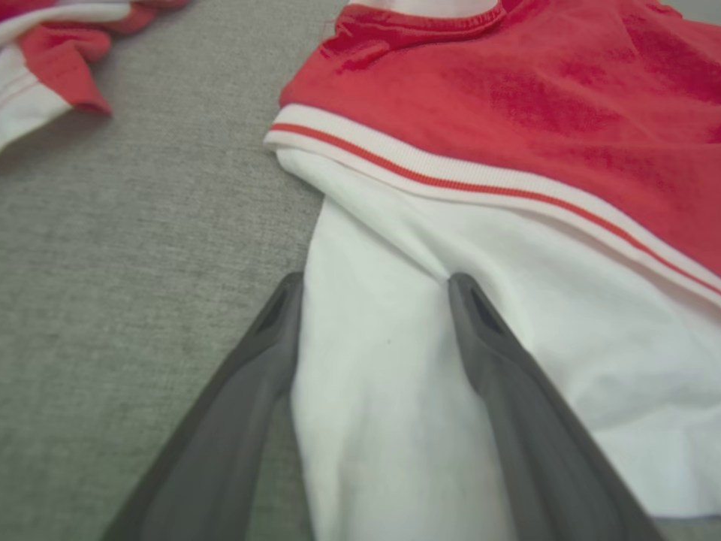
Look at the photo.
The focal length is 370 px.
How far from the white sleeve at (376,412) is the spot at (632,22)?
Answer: About 223 millimeters
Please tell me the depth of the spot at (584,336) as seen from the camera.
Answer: About 93 millimeters
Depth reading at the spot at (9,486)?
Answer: About 80 millimeters
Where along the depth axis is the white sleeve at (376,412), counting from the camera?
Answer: About 90 millimeters
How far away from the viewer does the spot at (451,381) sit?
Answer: About 92 millimeters
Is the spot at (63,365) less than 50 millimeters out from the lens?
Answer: No
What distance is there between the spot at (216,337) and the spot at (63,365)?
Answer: About 35 millimeters
